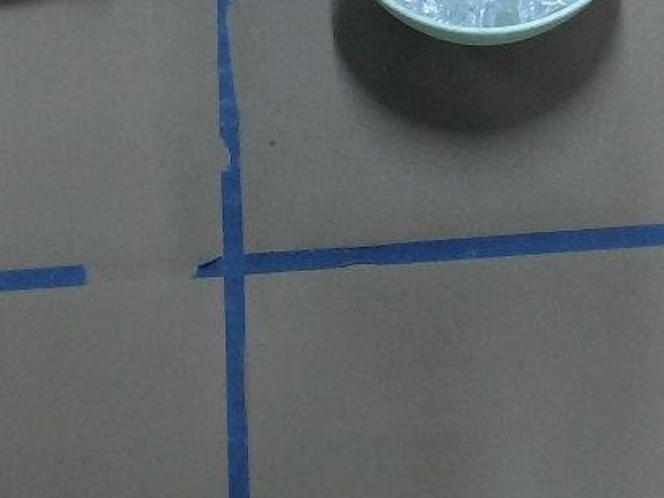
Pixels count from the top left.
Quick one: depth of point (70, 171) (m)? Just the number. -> 0.373
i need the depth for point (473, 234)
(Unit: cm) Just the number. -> 33.8
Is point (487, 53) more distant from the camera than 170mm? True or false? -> true
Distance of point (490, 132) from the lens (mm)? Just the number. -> 342
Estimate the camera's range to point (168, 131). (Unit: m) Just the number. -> 0.368
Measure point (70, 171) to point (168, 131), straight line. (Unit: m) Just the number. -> 0.052
